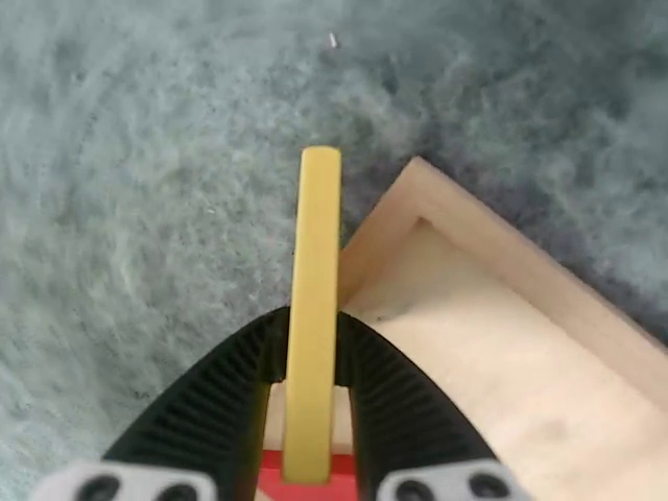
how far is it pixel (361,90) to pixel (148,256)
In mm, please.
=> It's about 89 mm.
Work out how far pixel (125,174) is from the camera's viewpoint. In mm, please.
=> Roughly 149 mm.
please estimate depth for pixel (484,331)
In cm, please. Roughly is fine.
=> Its depth is about 12 cm.
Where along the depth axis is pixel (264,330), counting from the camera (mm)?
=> Estimated at 115 mm.
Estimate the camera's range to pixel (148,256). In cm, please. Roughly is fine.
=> It's roughly 16 cm from the lens.
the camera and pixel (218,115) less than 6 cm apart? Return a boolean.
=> false
